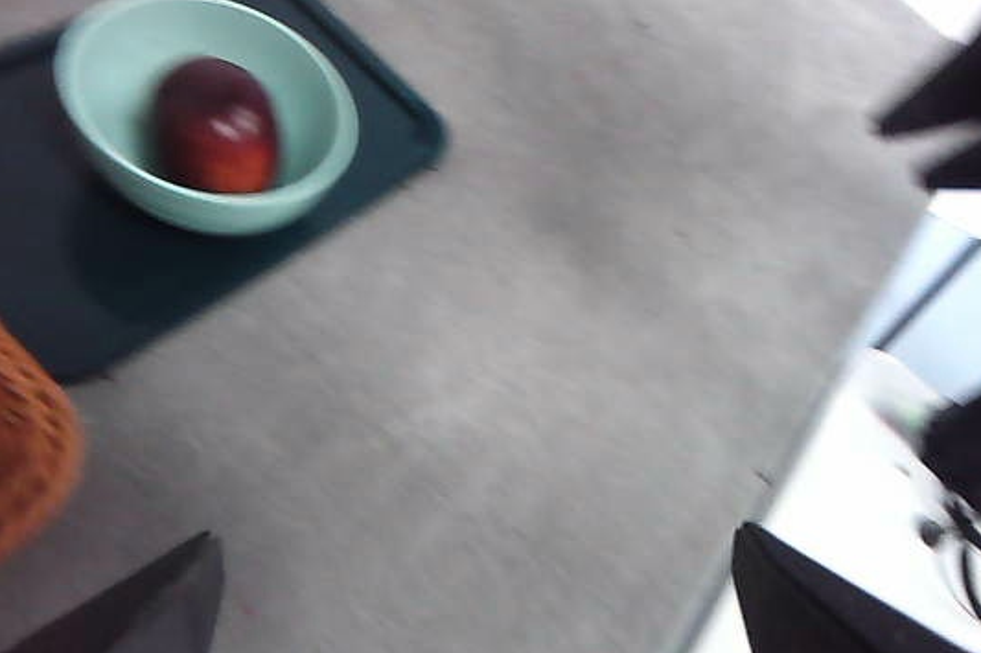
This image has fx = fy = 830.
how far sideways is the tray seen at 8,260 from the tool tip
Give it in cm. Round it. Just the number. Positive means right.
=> -20
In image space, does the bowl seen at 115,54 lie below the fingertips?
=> no
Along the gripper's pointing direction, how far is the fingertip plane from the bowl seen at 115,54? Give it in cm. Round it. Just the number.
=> 29
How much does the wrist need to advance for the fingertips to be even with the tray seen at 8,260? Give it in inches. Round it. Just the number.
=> 9
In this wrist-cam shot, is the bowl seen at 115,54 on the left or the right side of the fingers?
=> left
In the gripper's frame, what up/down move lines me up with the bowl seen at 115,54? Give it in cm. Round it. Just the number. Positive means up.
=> 6
